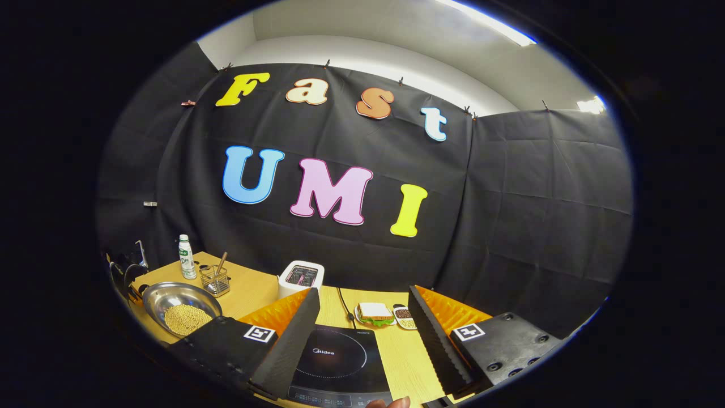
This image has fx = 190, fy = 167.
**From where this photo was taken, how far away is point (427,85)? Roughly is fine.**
It's roughly 105 cm from the lens.

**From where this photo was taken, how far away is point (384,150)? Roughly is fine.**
It's roughly 94 cm from the lens.

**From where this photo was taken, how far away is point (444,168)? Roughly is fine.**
It's roughly 102 cm from the lens.

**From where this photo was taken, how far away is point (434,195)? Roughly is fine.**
It's roughly 101 cm from the lens.

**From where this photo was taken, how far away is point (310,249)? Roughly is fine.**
It's roughly 88 cm from the lens.

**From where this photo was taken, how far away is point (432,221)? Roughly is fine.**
It's roughly 101 cm from the lens.

